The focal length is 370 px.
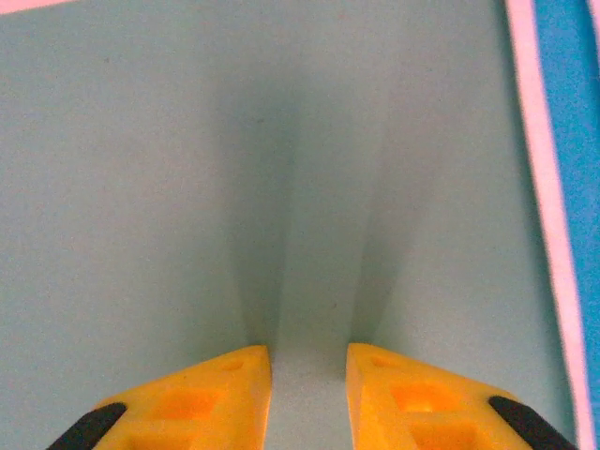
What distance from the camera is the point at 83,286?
89 mm

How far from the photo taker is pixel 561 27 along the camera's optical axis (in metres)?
0.081

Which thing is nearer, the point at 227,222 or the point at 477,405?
the point at 477,405

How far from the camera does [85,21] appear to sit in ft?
0.253

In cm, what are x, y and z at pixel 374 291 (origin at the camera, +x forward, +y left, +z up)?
(9.3, -1.9, -1.7)

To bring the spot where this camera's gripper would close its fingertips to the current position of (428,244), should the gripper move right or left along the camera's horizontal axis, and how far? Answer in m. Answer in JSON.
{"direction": "right", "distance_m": 0.030}

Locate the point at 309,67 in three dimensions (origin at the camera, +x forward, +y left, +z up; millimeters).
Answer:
(81, -2, 34)

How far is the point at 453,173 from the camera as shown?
0.087 metres

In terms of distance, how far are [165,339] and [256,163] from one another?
50mm

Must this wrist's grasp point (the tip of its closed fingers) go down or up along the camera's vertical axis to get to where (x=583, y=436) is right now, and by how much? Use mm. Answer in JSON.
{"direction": "down", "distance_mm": 22}

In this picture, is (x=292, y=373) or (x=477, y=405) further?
(x=292, y=373)

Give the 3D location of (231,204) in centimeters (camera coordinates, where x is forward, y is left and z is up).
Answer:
(8.6, 1.6, 0.5)

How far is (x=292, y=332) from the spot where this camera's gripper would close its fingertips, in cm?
0.8

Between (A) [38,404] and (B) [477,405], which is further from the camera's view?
(A) [38,404]

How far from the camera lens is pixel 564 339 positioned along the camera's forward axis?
0.098m

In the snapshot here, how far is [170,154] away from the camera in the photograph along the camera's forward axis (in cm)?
8.3

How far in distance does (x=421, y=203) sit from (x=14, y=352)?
0.353 feet

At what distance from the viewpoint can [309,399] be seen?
9.3 cm

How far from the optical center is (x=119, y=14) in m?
0.077

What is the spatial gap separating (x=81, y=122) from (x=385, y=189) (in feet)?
0.232

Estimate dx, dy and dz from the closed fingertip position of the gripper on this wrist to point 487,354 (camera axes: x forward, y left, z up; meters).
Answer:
(0.005, -0.049, 0.000)

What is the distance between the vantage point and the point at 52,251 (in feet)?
0.284

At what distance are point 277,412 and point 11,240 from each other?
0.076m

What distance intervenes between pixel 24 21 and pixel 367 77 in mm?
74
